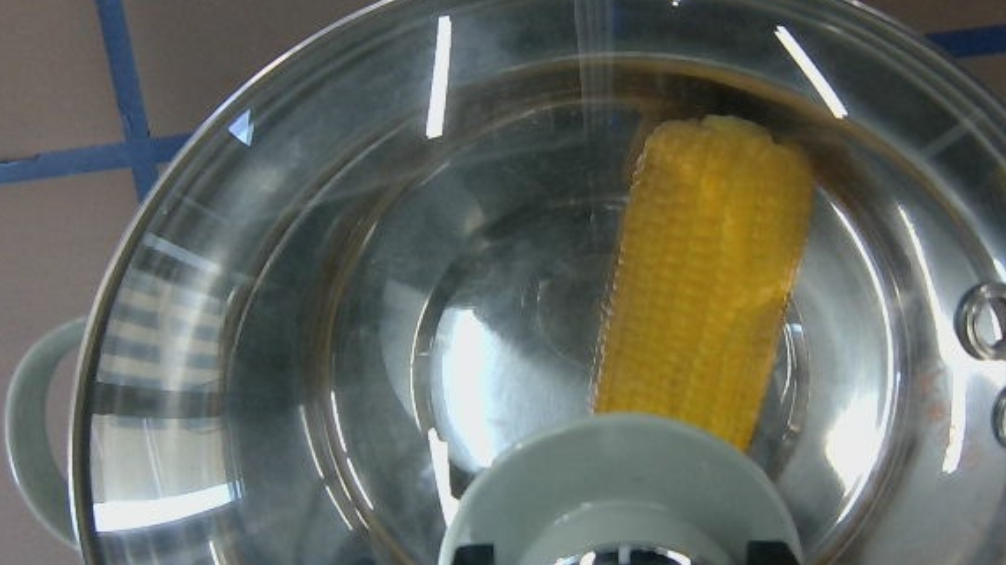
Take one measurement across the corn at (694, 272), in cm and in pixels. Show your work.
Physical size ~ 4.8 cm
Edge pixels: (619, 252), (787, 297)
Apparent size = sqrt((787 - 619)**2 + (297 - 252)**2) = 174 px
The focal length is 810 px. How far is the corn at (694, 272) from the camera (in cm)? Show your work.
Distance = focal length * physical size / apparent size = 810 * 4.8 / 174 = 22.3 cm
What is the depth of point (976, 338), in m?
0.213
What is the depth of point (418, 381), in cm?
27.9
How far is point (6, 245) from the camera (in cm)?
32.1
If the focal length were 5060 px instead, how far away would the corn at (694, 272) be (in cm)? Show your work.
Distance = focal length * physical size / apparent size = 5060 * 4.8 / 174 = 139.6 cm
